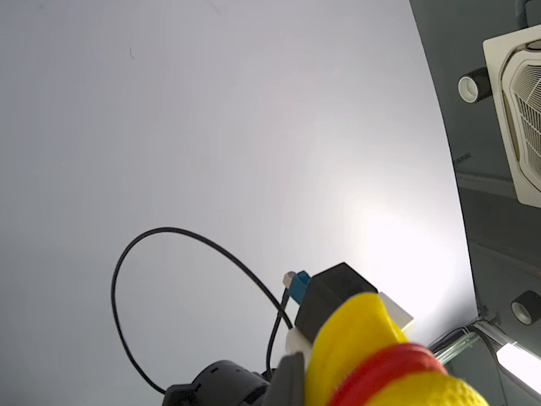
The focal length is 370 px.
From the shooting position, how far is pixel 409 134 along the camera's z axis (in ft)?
2.59

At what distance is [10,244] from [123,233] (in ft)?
0.53

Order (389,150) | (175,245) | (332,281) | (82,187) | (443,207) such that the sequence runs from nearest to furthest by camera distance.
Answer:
(332,281)
(82,187)
(175,245)
(389,150)
(443,207)

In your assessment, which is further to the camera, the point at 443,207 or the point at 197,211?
the point at 443,207

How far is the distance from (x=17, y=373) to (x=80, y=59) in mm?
499

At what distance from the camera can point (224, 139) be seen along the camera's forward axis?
2.342 feet

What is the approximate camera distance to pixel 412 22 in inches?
29.31

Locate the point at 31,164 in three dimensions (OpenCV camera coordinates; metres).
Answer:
(-0.377, -0.062, 0.658)

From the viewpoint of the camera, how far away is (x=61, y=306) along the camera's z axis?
2.328ft

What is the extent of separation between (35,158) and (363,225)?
24.06 inches

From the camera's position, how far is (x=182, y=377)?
2.570 feet

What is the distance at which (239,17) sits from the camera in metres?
0.68

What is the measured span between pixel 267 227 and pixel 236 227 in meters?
0.06

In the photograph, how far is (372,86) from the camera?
29.64 inches

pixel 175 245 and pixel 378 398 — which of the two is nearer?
pixel 378 398

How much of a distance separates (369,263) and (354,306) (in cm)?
77.1

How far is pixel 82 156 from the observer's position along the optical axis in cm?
67.0

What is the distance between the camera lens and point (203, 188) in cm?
72.2

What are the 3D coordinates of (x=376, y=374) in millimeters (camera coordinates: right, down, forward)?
(21, 31, 75)

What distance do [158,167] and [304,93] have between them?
0.30 m

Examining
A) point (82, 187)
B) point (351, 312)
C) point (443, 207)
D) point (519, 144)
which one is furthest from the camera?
point (519, 144)

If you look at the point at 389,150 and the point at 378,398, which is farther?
the point at 389,150

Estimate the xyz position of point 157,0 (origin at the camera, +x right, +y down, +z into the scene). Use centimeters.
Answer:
(-19.1, -33.0, 64.7)
